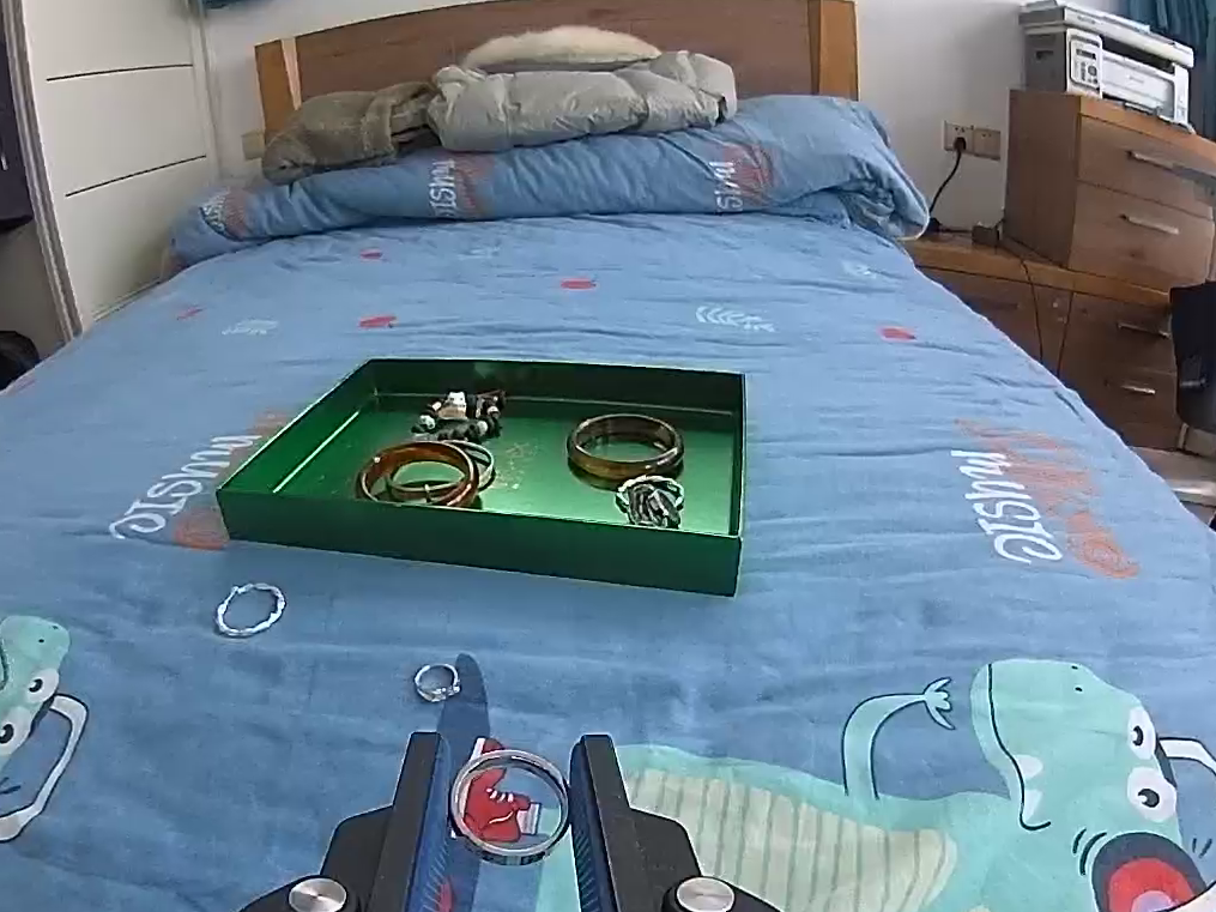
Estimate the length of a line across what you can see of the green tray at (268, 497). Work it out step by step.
True span ≈ 30.9 cm
Opposite edges: (277, 434), (742, 485)
Span in pixels = sqrt((742 - 277)^2 + (485 - 434)^2) = 468 px
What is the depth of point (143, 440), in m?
0.593
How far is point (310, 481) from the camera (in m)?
0.486
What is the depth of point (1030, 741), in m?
0.252
